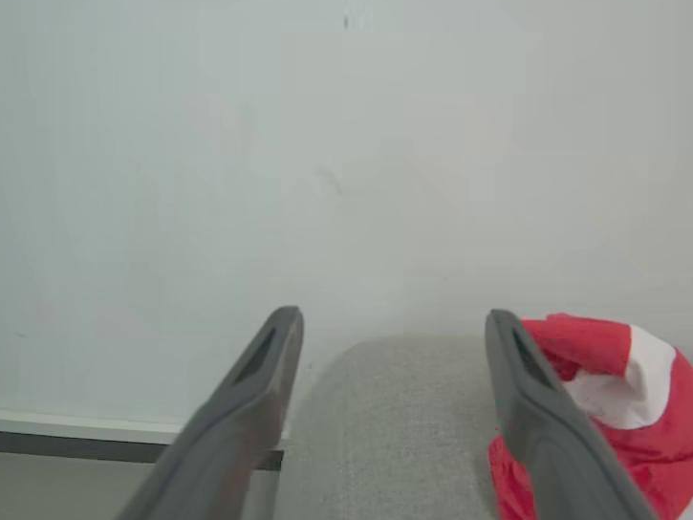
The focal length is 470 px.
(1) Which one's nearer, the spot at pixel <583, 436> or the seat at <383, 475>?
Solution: That's the spot at pixel <583, 436>.
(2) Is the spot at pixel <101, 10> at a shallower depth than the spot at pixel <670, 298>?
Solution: Yes.
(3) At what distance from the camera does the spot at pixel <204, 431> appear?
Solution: About 7.7cm.
